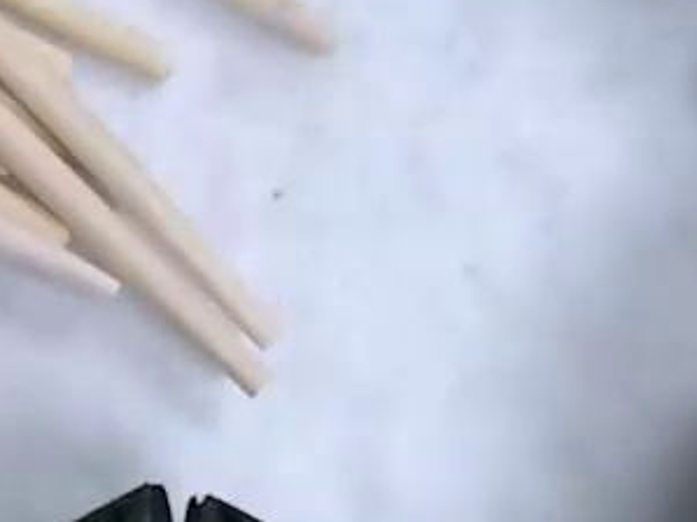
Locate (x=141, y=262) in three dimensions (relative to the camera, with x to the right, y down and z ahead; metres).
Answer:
(-0.029, 0.000, 0.147)

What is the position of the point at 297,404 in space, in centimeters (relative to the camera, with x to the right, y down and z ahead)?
(-0.8, 2.1, 15.5)

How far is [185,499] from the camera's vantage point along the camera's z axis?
14.7 centimetres

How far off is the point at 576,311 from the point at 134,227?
0.231 ft

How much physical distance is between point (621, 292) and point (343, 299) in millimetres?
45

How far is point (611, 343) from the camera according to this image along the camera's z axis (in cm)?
16.9

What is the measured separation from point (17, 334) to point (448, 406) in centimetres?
6.5

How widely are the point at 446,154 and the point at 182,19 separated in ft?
0.149

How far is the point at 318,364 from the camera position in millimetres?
157

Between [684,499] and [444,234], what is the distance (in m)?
0.056

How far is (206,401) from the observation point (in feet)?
0.498

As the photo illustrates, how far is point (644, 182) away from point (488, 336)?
0.037 m

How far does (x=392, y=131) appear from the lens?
167 mm

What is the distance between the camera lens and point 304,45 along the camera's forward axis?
16.6cm

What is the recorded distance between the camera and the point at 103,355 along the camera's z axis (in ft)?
0.490

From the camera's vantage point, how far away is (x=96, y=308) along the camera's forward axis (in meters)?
0.150

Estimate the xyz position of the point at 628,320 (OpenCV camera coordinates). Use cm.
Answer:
(4.4, 1.0, 17.1)

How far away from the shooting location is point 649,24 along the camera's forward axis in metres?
0.182
